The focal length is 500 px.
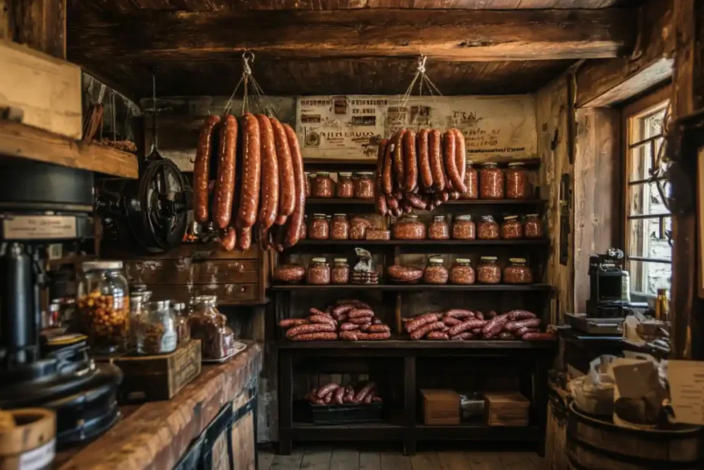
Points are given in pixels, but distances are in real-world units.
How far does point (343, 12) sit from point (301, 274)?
1917 millimetres

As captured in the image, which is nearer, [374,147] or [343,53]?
[343,53]

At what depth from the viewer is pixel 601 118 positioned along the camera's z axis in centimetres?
339

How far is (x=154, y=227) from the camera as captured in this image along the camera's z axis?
10.9ft

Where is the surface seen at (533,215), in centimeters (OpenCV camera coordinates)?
(140, -15, 389)

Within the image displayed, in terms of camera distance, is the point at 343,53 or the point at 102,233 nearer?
the point at 343,53

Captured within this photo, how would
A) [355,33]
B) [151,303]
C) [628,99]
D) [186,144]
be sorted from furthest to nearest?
[186,144], [628,99], [355,33], [151,303]

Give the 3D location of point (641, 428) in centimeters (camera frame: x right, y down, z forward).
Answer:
(94, 63, 164)

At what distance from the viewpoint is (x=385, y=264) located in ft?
13.7

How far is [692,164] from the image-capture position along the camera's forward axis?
204 centimetres

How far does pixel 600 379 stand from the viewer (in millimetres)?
1856

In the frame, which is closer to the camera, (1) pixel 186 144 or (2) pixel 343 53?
(2) pixel 343 53

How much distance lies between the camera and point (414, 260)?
13.9ft

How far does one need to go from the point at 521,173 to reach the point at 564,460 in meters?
2.22

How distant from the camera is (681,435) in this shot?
1.61 m

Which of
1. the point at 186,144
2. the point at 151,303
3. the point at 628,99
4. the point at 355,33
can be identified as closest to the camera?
the point at 151,303

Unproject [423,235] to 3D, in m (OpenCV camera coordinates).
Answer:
(0.55, 0.00, 3.92)

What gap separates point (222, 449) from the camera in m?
1.96

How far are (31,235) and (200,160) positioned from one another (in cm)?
78

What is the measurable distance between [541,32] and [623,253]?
1485 millimetres

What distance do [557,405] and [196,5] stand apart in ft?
9.08

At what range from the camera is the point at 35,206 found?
160 centimetres

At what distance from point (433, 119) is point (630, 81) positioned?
1.60 metres
